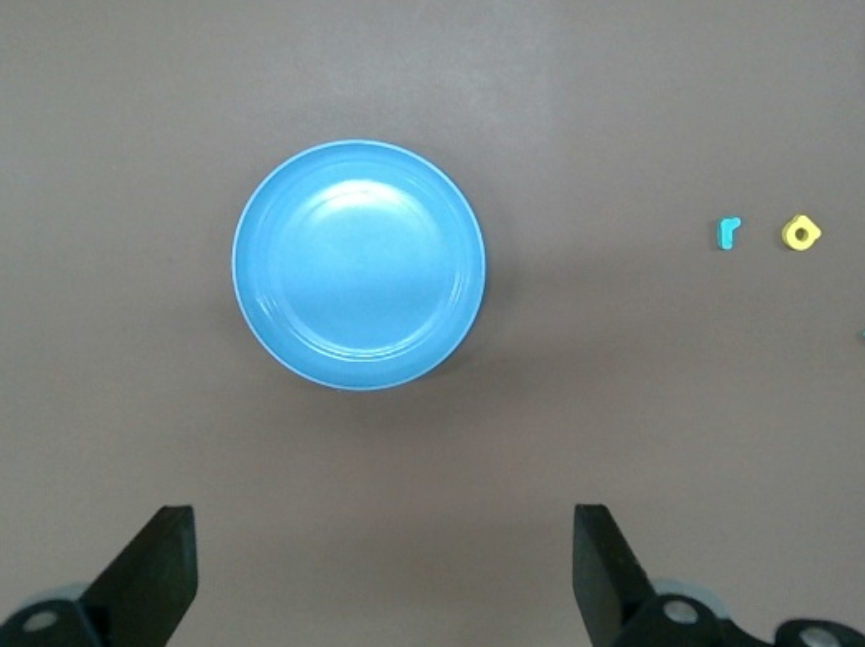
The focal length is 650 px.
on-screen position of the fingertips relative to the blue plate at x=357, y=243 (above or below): Below.
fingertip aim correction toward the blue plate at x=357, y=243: Left: 4.6 cm and up: 5.7 cm.
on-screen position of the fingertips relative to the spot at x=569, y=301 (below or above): Below.
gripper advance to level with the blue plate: 36.3 cm.
